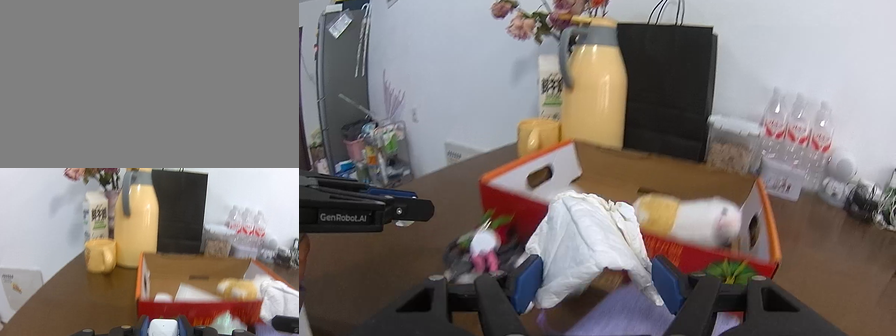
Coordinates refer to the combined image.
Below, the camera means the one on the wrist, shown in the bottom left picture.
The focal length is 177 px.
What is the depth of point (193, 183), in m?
0.56
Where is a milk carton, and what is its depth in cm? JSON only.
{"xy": [95, 217], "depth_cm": 54.9}
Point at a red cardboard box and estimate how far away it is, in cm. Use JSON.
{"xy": [189, 309], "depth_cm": 26.0}
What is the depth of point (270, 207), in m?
0.69
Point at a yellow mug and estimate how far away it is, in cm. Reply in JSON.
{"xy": [99, 259], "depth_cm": 47.0}
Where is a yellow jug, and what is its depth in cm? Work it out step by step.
Location: (137, 224)
Opposite edges: (114, 215), (158, 217)
Size in the image = sqrt((158 - 114)^2 + (217 - 215)^2) = 44 px
True size: about 13.3 cm
Depth = focal length * true size / size in the image = 177 * 13.3 / 44 = 53.5 cm
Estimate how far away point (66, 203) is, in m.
0.69
